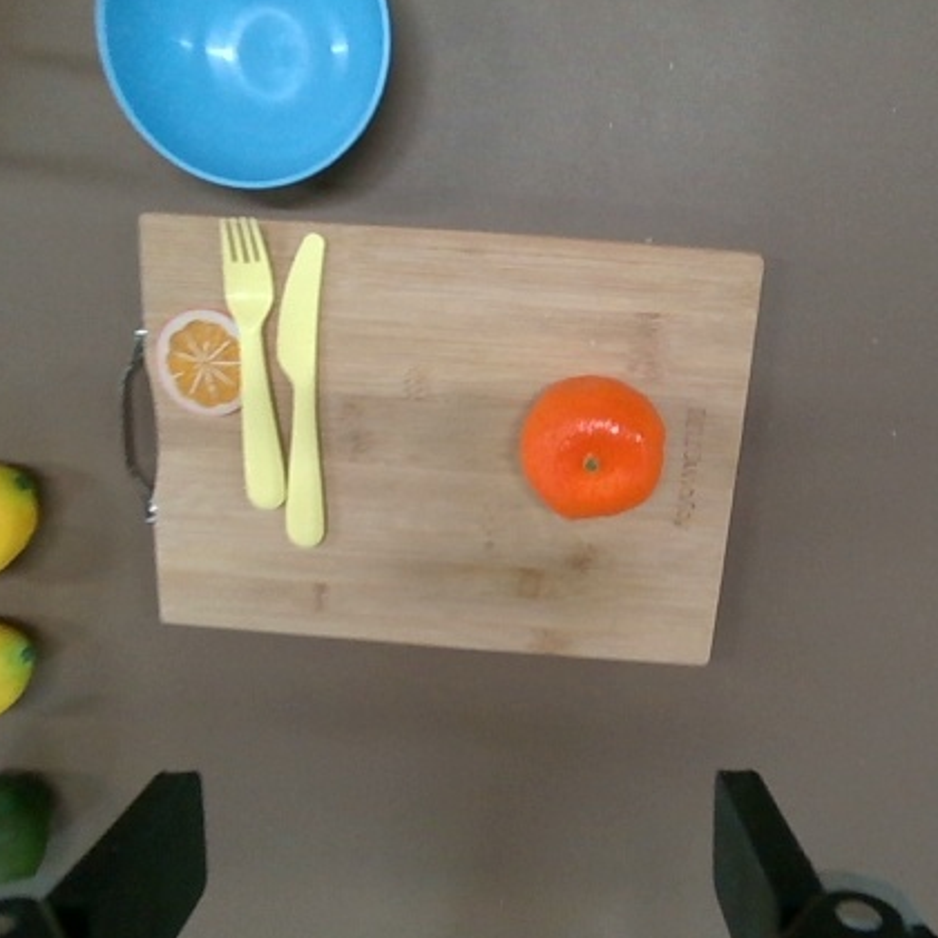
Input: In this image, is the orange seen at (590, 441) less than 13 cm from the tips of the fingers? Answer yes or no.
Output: no
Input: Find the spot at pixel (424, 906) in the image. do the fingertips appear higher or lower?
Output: higher
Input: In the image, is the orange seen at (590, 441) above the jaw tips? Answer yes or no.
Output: yes
